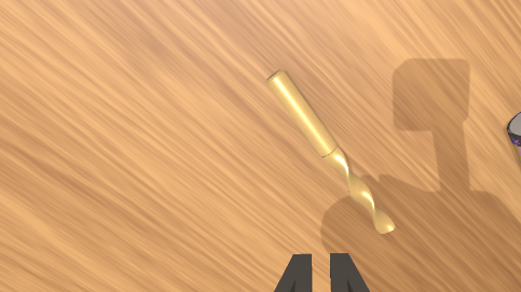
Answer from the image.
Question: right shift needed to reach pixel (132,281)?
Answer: no

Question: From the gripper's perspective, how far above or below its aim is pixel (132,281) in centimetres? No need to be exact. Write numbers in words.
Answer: down by ten centimetres

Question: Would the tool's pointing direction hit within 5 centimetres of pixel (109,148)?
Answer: no

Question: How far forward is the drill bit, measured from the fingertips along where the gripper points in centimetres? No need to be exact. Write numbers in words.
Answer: twelve centimetres

